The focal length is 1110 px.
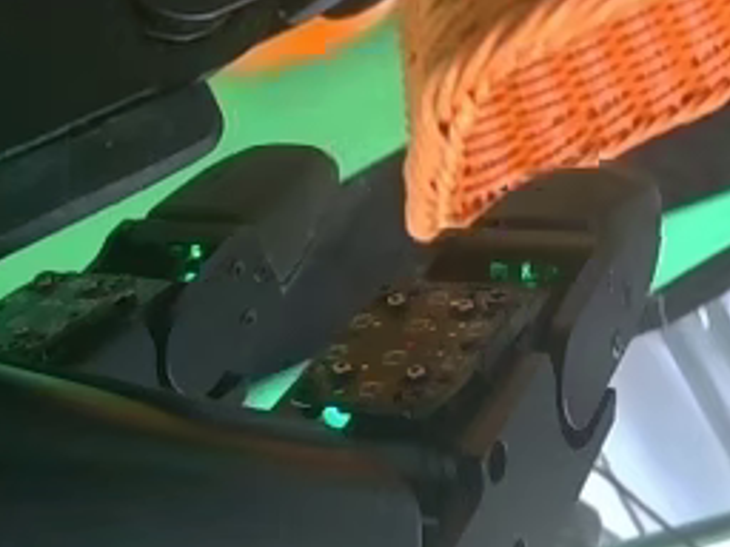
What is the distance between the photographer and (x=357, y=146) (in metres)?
0.531

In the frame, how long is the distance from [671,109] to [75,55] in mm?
366

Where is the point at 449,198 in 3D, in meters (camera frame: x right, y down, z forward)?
(0.028, -0.025, 0.366)

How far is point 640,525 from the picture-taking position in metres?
1.922

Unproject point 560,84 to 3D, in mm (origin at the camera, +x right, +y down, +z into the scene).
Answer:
(72, -70, 404)

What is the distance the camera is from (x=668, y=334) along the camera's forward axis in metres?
1.728

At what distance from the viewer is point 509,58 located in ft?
0.814

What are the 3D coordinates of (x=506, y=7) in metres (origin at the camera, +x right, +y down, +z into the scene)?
(0.032, -0.061, 0.247)

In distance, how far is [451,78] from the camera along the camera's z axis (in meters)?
0.255

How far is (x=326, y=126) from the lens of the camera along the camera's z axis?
48.2cm

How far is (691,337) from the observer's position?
168.9 cm

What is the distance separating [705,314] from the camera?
166.4cm

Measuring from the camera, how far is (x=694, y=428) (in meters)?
1.862
